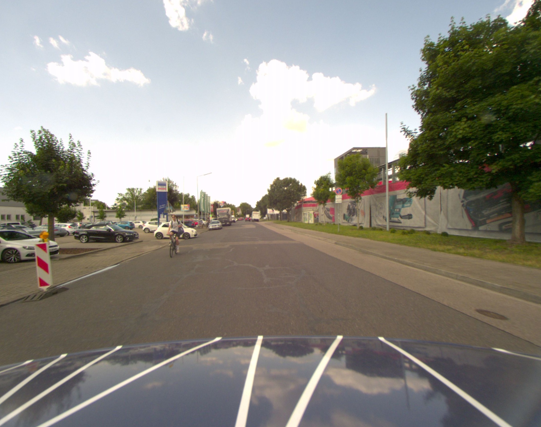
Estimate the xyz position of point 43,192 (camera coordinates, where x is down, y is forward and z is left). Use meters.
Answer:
(-1.06, 11.61, 11.68)

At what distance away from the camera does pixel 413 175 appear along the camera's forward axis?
10.6 metres

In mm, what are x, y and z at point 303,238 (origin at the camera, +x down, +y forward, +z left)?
(2202, 20304, -2846)

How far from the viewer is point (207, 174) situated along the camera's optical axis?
37.3m

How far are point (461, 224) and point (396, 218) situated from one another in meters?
5.97

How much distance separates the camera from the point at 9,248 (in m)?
9.21

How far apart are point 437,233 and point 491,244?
5.41 meters

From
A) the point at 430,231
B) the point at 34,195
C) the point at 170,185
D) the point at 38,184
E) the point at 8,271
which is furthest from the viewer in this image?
the point at 170,185

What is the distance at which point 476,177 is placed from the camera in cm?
881

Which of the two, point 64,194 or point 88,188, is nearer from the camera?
point 64,194

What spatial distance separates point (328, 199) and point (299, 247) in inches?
715

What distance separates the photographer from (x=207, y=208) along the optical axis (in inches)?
1962

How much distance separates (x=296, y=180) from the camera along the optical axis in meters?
53.5

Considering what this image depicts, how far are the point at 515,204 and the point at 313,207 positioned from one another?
43.2 m

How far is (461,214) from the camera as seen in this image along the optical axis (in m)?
14.1

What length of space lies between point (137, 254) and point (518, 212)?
17.1m

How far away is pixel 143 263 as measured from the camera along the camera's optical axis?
963 cm

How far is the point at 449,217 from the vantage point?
1489 cm

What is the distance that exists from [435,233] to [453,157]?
8.28m

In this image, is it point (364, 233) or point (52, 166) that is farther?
point (364, 233)

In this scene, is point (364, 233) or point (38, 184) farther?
point (364, 233)

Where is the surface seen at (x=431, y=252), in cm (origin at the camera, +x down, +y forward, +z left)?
(167, 1017, -677)

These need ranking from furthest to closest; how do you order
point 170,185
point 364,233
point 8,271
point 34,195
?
point 170,185, point 364,233, point 34,195, point 8,271
